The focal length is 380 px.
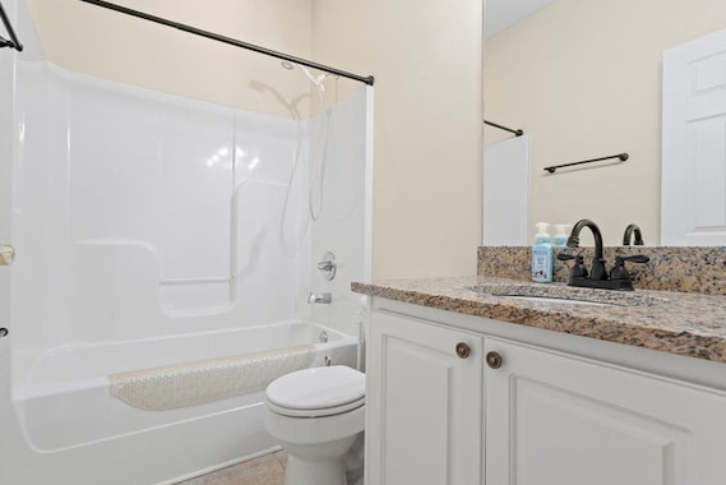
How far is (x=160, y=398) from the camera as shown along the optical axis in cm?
151

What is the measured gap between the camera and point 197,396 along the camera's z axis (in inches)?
62.5

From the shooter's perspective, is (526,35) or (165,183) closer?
(526,35)

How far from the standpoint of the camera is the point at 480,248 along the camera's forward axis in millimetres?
1489

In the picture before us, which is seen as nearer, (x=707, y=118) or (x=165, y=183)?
(x=707, y=118)

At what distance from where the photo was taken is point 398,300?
1.01 m

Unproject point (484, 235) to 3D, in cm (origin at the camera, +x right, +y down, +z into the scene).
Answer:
(47, -3, 148)

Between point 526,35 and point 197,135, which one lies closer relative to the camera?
point 526,35

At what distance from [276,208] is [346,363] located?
1.19m

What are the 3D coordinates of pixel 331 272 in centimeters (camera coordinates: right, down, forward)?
(-19, 18, 232)

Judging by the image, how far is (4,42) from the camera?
1.14 meters

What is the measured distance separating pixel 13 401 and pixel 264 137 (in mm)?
1860

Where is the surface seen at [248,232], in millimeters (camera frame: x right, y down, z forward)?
(-748, -60, 2482)

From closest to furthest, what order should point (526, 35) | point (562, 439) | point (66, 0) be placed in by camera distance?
point (562, 439) < point (526, 35) < point (66, 0)

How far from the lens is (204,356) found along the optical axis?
2.28 metres

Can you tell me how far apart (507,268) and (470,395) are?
0.70 meters

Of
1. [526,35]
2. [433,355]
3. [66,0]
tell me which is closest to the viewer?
[433,355]

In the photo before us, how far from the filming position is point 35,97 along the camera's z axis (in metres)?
1.75

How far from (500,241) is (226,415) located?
4.51 ft

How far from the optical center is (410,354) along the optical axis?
3.19ft

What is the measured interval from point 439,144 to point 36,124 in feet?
6.13

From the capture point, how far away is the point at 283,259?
2.63 meters

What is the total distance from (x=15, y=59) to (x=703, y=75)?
7.19 feet
